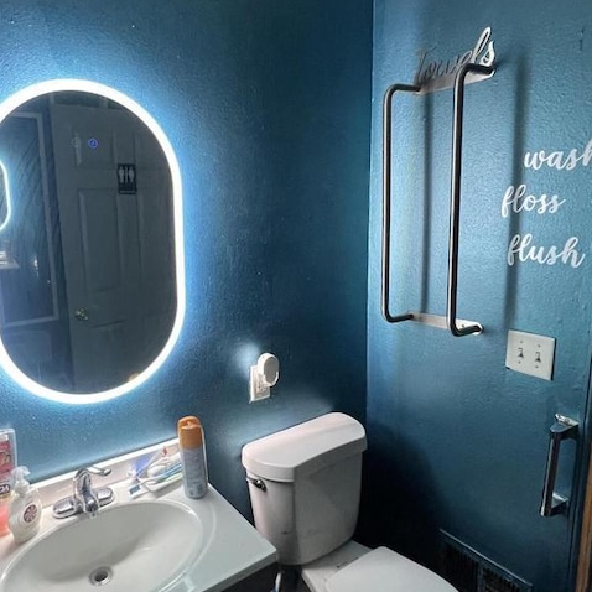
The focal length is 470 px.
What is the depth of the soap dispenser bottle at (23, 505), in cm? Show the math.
Edges: (27, 470), (18, 544)
True span ~ 16.8 cm
Span in pixels = sqrt((27 - 18)**2 + (544 - 470)**2) = 75 px
Depth = focal length * true span / span in pixels = 470 * 16.8 / 75 = 105.3 cm
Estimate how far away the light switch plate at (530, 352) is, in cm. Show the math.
Edges: (530, 333), (530, 376)
True span ~ 11.5 cm
Span in pixels = 376 - 333 = 43 px
Depth = focal length * true span / span in pixels = 470 * 11.5 / 43 = 125.7 cm
